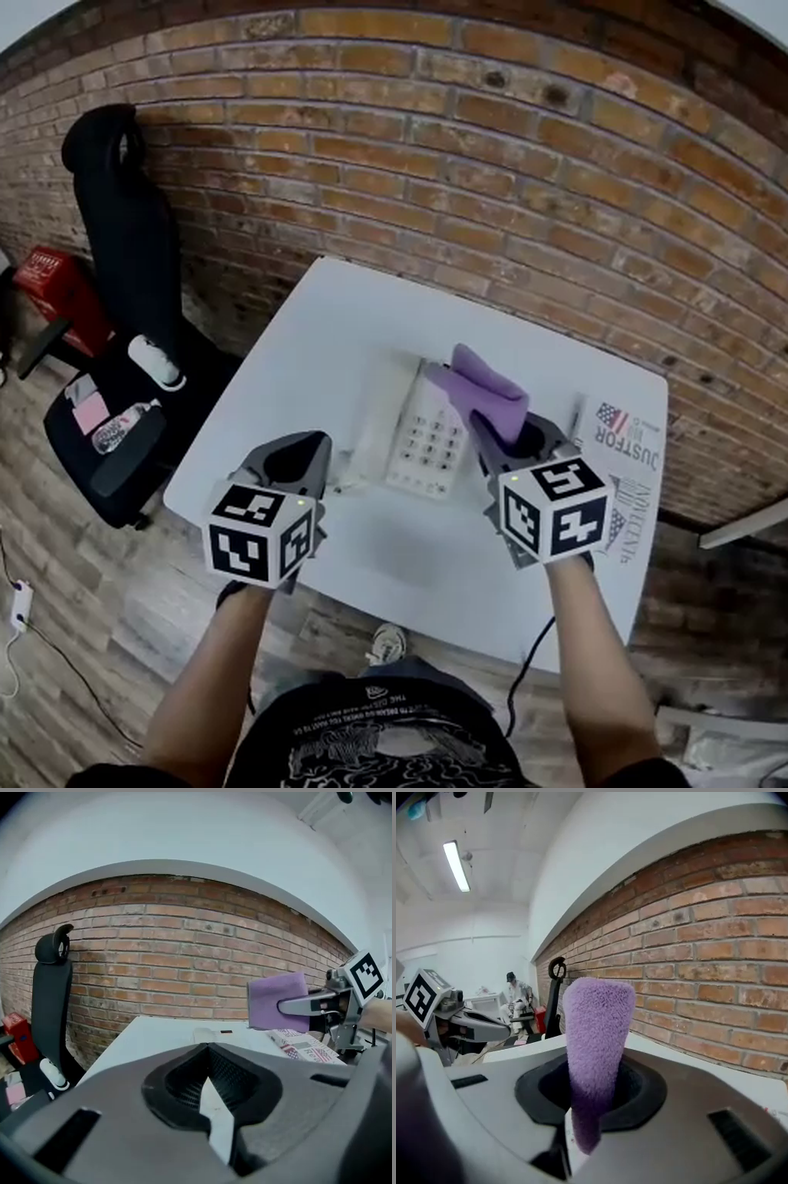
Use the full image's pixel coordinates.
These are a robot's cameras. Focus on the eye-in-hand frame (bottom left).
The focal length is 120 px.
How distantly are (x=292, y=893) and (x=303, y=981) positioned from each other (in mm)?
552

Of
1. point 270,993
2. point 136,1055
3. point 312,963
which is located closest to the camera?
point 270,993

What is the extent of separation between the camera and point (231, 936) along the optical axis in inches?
20.20

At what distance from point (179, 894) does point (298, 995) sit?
1.981ft

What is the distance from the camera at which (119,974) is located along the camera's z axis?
19.84 inches

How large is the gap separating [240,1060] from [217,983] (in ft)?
1.605

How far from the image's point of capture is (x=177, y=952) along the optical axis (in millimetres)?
507

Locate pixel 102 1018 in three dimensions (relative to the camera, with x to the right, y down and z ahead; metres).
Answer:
(-0.505, 0.162, 0.532)

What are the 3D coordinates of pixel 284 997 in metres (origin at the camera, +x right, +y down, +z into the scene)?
(0.163, 0.018, 0.179)

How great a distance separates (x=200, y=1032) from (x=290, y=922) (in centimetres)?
78.7

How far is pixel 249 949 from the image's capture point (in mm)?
527

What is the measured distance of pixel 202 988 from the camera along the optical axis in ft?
1.781

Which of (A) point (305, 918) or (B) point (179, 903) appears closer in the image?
(B) point (179, 903)

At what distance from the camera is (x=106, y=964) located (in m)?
0.490

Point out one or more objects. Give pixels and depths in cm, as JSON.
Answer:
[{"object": "cloth", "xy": [276, 998], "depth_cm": 18.8}, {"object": "phone", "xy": [209, 1034], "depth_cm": 29.8}]

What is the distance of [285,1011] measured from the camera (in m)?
0.172

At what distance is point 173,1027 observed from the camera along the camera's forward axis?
0.482m

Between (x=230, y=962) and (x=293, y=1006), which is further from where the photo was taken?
(x=230, y=962)
